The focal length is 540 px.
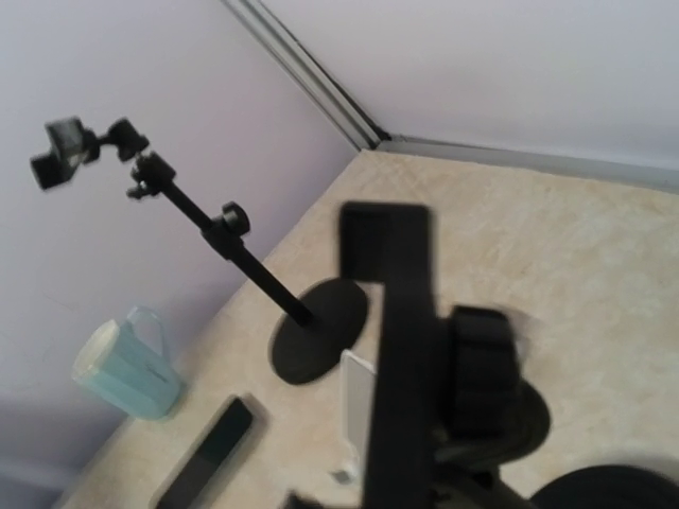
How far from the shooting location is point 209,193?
2.332 feet

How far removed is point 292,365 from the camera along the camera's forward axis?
479mm

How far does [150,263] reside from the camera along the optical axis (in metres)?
0.697

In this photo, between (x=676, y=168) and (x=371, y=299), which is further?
(x=371, y=299)

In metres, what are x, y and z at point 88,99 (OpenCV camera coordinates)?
(-0.303, -0.192, 0.619)

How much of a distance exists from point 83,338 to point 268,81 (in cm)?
42.7

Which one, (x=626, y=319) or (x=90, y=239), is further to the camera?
(x=90, y=239)

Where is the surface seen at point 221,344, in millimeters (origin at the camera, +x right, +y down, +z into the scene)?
(-136, 107, 638)

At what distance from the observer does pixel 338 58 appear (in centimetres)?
64.5

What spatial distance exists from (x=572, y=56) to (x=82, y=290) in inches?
24.26

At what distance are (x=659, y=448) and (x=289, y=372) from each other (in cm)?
31.6

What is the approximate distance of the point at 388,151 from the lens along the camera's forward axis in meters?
0.713

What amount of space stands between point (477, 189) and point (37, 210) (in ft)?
1.701

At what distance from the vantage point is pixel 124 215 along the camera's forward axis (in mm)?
670

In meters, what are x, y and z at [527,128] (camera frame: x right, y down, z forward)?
(0.177, -0.115, 0.472)

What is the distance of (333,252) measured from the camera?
59.7cm

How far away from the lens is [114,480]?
592mm

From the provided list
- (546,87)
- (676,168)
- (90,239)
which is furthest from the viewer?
(90,239)

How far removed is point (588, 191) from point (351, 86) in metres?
0.392

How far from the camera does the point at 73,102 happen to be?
612 millimetres

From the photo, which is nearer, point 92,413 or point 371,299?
point 371,299

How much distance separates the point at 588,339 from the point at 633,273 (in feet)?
0.173

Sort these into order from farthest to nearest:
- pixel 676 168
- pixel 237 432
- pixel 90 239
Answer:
pixel 90 239, pixel 237 432, pixel 676 168
